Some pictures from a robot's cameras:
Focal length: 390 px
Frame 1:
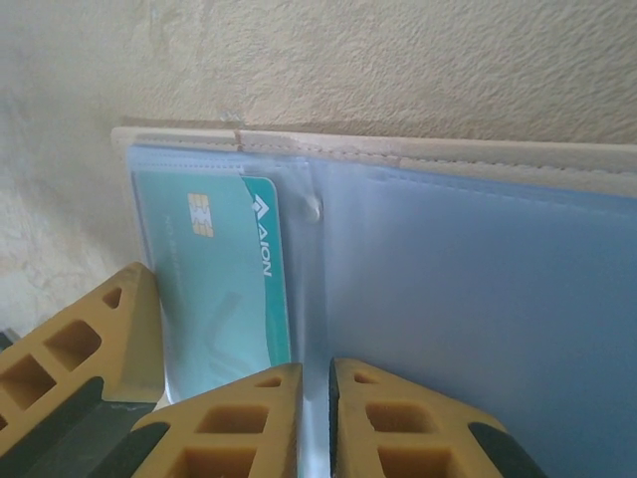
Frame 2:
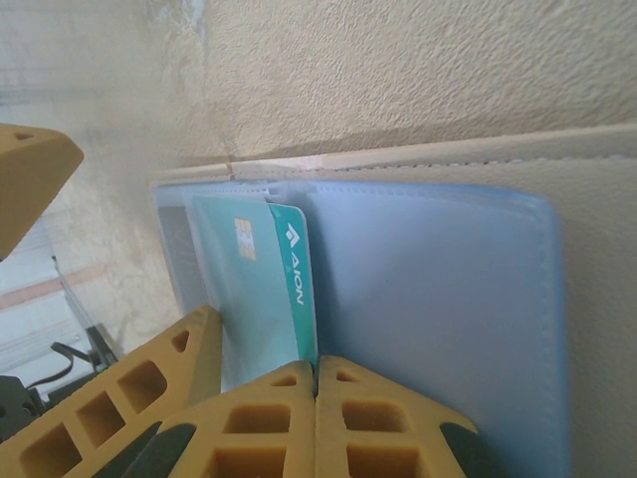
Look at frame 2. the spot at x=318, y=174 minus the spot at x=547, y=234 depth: 4 cm
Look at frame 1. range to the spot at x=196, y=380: 14 cm
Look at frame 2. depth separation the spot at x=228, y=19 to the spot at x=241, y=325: 3 cm
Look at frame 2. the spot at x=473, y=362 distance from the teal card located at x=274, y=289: 5 cm
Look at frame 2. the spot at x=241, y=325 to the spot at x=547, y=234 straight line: 10 cm
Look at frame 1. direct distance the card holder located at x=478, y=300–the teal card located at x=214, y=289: 7 cm
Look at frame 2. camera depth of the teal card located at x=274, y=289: 10 cm
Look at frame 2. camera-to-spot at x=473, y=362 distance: 7 cm
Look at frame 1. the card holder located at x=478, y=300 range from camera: 7 cm
